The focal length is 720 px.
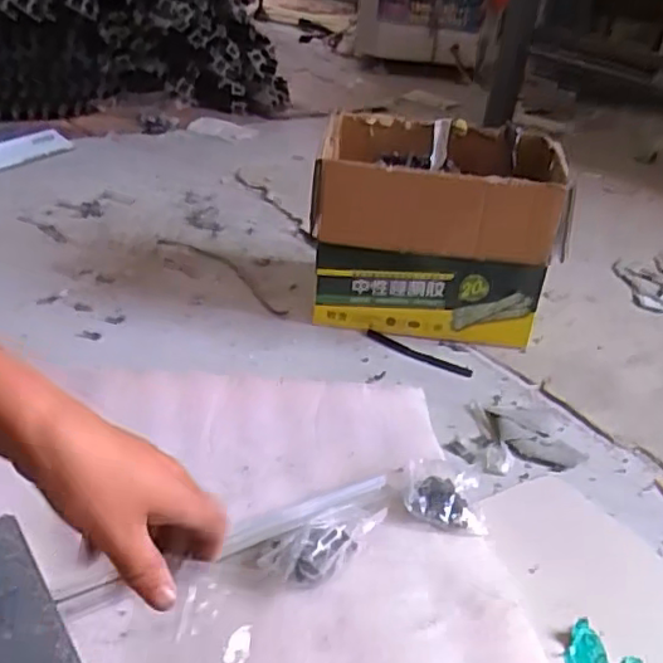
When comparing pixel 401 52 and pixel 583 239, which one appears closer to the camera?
pixel 583 239

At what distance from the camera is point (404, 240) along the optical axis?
958 mm

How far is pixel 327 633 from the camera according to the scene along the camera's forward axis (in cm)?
54.7

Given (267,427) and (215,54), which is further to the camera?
(215,54)

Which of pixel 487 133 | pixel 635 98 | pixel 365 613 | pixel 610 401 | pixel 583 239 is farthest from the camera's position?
pixel 635 98

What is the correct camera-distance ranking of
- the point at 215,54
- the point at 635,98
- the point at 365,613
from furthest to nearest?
the point at 635,98 → the point at 215,54 → the point at 365,613

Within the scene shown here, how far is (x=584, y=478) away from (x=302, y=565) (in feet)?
1.211

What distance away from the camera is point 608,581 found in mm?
649

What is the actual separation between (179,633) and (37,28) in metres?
1.614

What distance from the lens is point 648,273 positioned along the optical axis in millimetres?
1287

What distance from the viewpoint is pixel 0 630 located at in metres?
0.493

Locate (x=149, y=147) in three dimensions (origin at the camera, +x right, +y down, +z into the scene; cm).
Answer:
(-43.2, -43.2, 181.6)

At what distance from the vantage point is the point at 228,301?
1087mm

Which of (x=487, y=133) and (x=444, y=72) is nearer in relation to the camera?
(x=487, y=133)

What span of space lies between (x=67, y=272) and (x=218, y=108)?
105.0 cm

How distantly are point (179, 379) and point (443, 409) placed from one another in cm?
32.2

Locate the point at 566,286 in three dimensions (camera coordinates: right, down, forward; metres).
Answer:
(0.400, -0.076, 1.224)

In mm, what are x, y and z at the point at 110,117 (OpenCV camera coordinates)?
(-549, -526, 1912)

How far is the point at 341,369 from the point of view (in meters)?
0.969

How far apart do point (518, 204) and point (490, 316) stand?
17.2cm

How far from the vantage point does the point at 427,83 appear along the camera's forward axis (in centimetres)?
255.5

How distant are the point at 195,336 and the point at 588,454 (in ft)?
1.755

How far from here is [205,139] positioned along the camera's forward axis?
6.302ft
